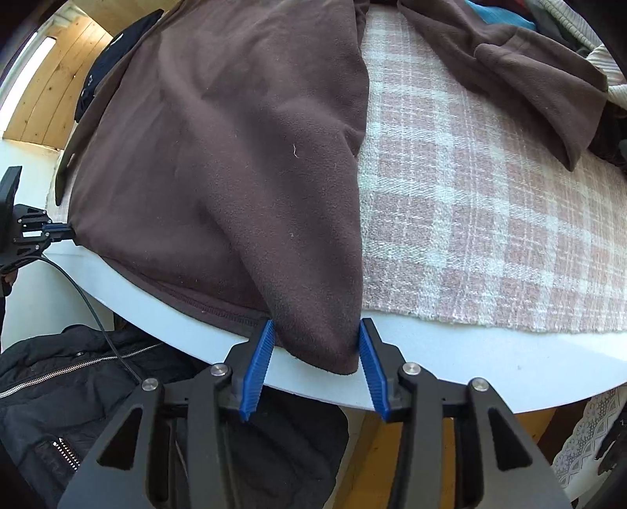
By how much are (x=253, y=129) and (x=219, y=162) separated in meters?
0.033

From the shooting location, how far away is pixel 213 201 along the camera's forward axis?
144mm

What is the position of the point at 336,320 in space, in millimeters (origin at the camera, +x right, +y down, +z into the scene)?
(14, 32, 129)

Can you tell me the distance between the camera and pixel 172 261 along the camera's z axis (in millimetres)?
151

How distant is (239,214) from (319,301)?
0.071 meters

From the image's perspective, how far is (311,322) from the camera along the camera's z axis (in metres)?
0.130

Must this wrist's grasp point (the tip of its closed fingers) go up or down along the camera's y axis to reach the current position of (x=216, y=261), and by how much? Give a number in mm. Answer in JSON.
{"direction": "up", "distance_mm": 37}

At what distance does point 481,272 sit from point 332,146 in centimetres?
11.8

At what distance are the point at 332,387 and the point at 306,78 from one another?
0.724ft

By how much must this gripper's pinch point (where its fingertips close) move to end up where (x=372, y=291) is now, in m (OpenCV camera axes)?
(0.034, -0.020, 0.004)

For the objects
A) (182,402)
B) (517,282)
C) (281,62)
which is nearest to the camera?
(182,402)

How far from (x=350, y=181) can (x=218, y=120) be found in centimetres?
11.3

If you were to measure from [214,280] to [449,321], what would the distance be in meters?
0.149

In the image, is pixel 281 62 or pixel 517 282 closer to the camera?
pixel 517 282

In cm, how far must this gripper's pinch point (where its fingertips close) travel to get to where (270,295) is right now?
3.1

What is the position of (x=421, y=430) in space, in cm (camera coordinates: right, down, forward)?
(3.0, 4.6, 5.0)

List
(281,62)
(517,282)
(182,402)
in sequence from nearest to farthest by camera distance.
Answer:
1. (182,402)
2. (517,282)
3. (281,62)

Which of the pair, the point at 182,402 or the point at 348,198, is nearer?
the point at 182,402

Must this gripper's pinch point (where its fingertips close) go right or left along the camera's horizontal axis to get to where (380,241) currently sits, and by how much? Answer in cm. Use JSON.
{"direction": "right", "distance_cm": 3.8}

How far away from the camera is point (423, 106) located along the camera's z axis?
0.126 meters

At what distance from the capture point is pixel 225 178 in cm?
14.2

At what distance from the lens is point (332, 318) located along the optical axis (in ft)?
0.424

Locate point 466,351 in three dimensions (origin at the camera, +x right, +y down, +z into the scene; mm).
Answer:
(94, 54, 117)

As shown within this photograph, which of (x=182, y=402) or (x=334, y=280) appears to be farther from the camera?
(x=334, y=280)

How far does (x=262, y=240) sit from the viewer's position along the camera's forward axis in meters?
0.139

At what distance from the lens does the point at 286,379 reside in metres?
0.144

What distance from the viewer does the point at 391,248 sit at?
0.131 m
